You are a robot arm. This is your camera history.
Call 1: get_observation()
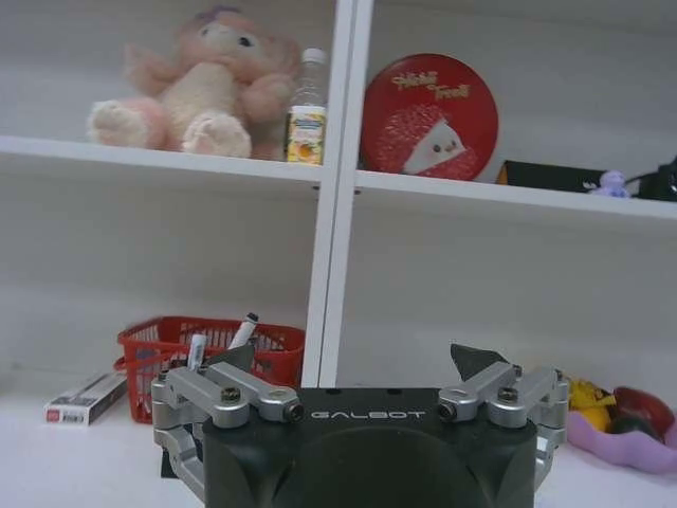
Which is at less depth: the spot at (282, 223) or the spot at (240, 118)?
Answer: The spot at (240, 118).
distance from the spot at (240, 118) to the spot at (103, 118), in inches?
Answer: About 7.2in.
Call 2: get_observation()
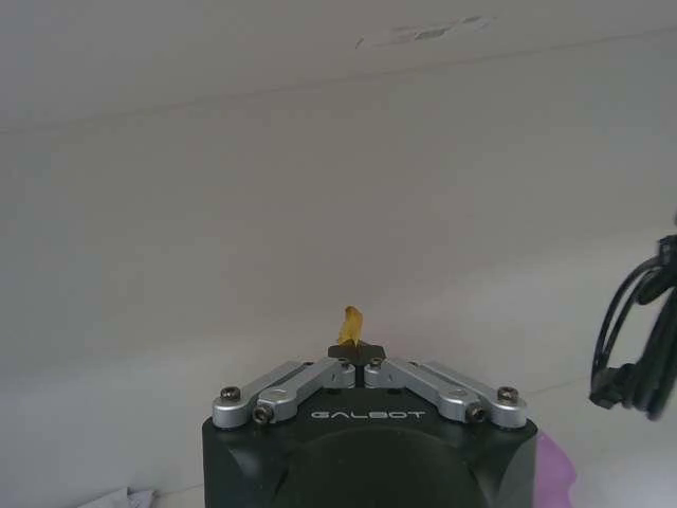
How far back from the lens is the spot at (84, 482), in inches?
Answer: About 14.5in.
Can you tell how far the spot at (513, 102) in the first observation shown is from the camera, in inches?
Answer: About 27.4in.
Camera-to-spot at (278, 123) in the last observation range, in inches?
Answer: About 13.3in.
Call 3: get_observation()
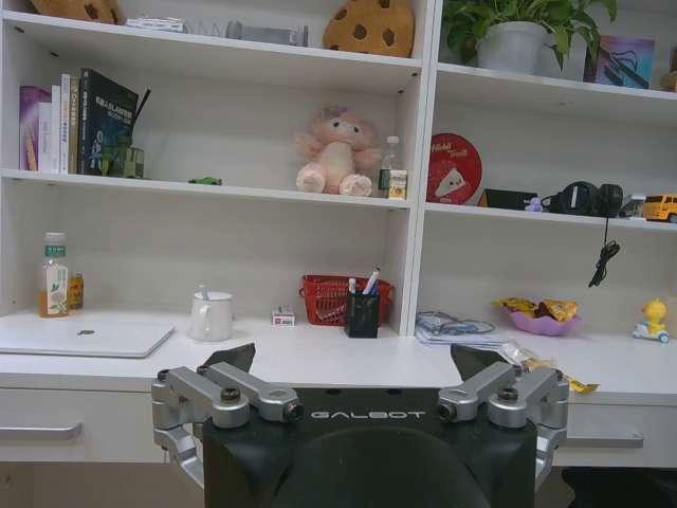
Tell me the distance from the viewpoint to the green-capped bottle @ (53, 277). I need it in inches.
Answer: About 38.7in.
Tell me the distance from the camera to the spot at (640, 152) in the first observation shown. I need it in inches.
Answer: About 27.6in.
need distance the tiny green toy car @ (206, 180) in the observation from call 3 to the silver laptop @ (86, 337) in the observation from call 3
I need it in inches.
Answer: About 17.8in.
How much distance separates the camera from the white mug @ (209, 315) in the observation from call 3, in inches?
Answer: About 35.1in.
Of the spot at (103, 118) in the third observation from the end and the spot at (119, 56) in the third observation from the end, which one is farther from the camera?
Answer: The spot at (119, 56) in the third observation from the end.
